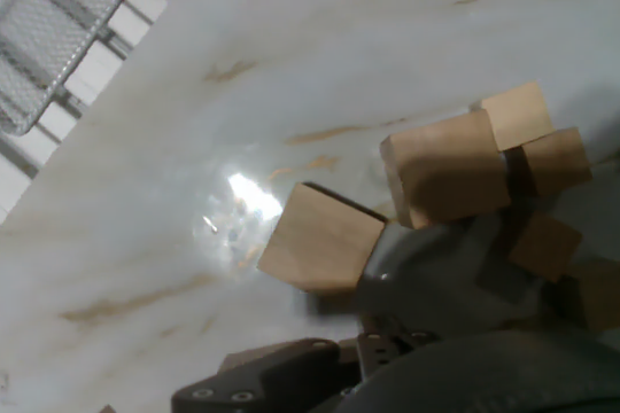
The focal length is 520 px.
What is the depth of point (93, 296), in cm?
31.8
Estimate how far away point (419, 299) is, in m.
0.307
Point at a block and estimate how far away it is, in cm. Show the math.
Position in the image: (325, 234)
Edges: (276, 223), (364, 266)
Apparent size = √((364 - 276)² + (266 - 223)²) = 98 px
Physical size ≈ 4.9 cm
Distance from the camera = focal length · physical size / apparent size = 520 · 4.9 / 98 = 26.0 cm
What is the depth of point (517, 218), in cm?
29.1
